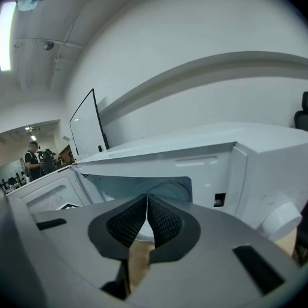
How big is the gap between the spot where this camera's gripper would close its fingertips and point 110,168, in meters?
0.080

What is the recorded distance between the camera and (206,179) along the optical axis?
0.088 metres

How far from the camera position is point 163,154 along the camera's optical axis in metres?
0.097

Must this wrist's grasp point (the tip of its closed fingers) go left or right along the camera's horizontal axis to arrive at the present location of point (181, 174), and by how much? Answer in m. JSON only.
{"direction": "right", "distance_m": 0.042}

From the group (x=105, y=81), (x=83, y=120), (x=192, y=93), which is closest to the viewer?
(x=192, y=93)

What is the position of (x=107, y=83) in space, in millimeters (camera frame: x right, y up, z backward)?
(-539, 829, -836)

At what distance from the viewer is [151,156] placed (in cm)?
10.4

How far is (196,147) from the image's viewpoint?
0.081 metres

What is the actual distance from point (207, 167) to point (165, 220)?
0.066 meters

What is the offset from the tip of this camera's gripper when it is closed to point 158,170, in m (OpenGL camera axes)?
(0.016, 0.031, 0.000)

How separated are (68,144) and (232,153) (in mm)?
3398

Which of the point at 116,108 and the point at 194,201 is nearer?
the point at 194,201

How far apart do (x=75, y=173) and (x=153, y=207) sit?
0.248m

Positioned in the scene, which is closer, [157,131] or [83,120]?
[157,131]

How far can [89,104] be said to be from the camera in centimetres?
86.8

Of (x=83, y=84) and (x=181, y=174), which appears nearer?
(x=181, y=174)

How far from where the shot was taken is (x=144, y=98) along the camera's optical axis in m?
0.858

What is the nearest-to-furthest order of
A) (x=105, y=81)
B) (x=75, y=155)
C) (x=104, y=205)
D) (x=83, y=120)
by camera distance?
1. (x=104, y=205)
2. (x=105, y=81)
3. (x=83, y=120)
4. (x=75, y=155)

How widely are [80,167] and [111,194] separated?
16.8 cm

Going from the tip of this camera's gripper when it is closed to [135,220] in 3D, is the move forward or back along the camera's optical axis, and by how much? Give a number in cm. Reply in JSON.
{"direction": "back", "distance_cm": 2.4}

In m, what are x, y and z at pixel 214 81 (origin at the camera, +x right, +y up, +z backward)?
(0.482, 0.567, -0.524)

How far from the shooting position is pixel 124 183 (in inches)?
14.97

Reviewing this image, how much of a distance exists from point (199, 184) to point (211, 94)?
31.86 inches

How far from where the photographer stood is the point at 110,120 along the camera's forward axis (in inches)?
46.34

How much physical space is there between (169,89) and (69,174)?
35.81 inches

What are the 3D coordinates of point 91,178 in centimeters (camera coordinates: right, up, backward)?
(-19.2, -7.6, -24.0)

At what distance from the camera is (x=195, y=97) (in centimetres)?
64.6
